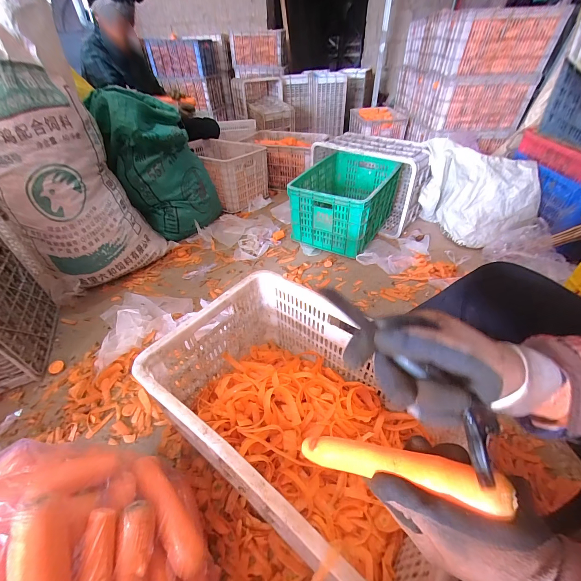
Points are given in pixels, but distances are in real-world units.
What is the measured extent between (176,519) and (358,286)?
82.3 cm

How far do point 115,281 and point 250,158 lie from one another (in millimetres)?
921

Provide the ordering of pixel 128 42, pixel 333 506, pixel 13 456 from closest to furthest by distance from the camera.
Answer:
pixel 13 456, pixel 333 506, pixel 128 42

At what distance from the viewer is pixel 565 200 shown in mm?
1019

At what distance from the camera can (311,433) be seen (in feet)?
1.848

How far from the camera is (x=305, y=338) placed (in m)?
0.711

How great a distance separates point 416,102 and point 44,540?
2528mm

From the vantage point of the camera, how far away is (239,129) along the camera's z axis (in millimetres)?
1931

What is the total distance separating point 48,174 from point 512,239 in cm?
156.5

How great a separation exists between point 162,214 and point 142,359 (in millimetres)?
897

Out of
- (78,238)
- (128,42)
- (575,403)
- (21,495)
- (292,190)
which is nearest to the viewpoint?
(575,403)

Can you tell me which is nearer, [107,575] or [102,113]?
[107,575]

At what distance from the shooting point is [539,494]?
537 mm

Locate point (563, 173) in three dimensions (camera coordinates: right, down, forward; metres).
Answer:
(1.014, -0.435, 1.018)

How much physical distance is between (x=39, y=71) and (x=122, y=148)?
0.887 ft

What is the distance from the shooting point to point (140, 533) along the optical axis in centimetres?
38.4

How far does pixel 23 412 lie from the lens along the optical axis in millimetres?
696

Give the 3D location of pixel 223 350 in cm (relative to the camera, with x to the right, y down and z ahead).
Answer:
(-16.3, 14.6, 66.7)

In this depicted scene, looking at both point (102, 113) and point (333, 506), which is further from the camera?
point (102, 113)

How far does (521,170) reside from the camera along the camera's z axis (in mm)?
1069

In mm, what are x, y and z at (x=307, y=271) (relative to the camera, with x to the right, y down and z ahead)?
(67, -76, 1101)

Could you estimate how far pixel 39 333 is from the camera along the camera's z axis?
82.5 centimetres
